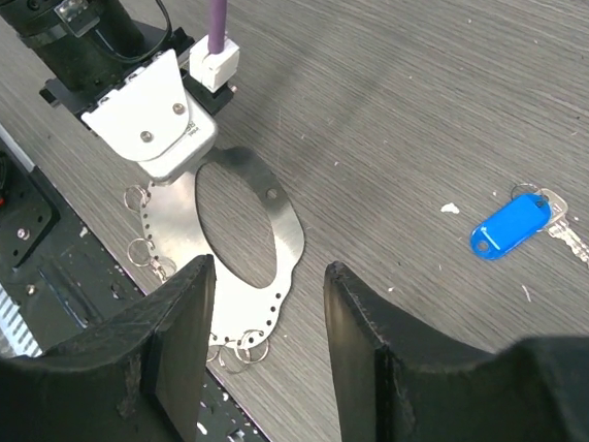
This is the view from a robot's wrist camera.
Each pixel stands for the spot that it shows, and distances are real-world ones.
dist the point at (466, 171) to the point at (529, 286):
7.8 cm
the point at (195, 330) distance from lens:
11.2 cm
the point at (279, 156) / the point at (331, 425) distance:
18.9 cm
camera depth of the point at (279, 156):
33.6 cm
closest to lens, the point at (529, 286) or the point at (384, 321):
The point at (384, 321)
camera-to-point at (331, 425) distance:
28.2 cm
